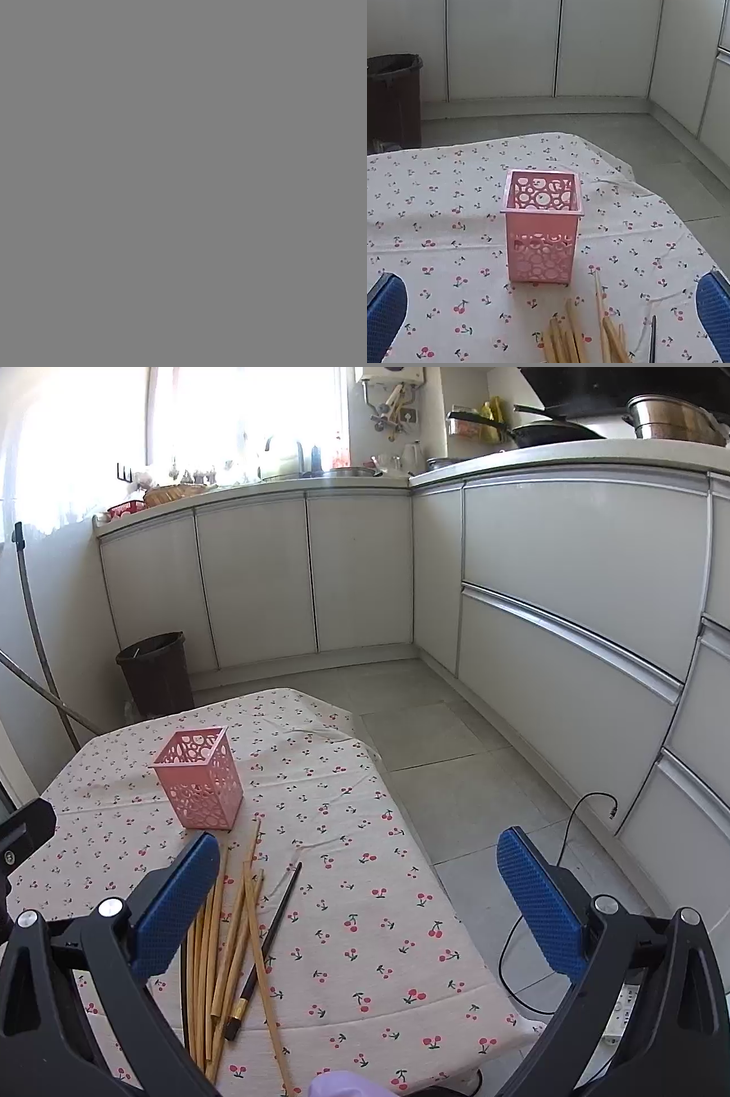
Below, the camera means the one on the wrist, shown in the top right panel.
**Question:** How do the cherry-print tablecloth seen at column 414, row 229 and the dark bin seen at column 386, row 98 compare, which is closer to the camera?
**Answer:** cherry-print tablecloth

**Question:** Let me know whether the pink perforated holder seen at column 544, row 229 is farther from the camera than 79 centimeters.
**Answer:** no

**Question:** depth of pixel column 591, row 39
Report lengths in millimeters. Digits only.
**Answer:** 1278

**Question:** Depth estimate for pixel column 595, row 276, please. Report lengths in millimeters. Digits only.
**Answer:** 401

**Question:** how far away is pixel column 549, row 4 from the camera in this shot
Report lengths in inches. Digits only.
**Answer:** 46.0

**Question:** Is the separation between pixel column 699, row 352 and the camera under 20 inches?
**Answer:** yes

